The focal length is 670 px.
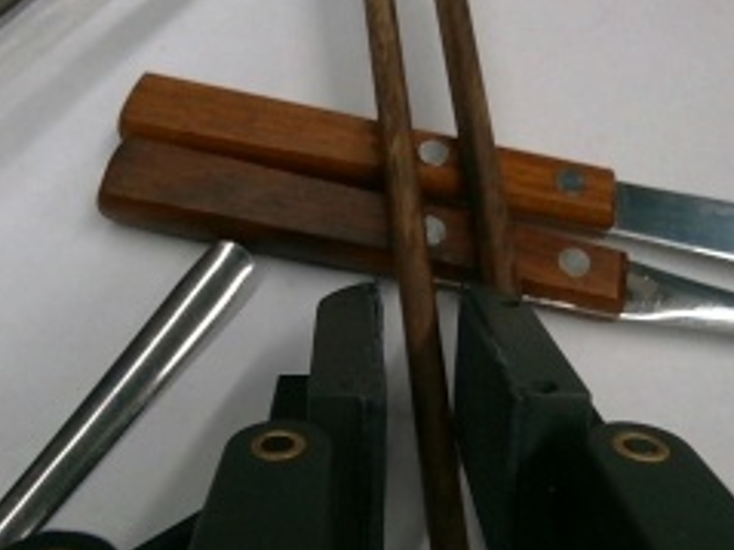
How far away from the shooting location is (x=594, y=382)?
11.8cm

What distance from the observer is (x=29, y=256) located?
122mm

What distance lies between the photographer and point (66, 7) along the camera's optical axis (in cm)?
15.4

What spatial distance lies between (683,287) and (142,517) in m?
0.101

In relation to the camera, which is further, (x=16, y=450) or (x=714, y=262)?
(x=714, y=262)

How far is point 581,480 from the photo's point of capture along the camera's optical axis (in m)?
0.067

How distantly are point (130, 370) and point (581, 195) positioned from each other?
0.288ft

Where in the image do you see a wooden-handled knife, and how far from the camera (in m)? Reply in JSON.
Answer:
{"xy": [354, 145], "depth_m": 0.128}

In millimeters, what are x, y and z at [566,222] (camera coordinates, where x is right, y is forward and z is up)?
(38, 126, 10)

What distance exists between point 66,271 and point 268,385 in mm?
44

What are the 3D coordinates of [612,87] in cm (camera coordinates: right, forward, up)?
(5.6, 15.5, 4.3)

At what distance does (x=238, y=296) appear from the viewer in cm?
12.1

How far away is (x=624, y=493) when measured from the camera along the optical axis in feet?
0.199

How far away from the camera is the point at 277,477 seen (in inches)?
2.48

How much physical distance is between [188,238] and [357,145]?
0.037m

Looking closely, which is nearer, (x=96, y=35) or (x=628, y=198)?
(x=628, y=198)

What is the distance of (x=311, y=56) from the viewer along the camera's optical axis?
0.152 metres

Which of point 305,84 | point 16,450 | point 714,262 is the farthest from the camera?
point 305,84
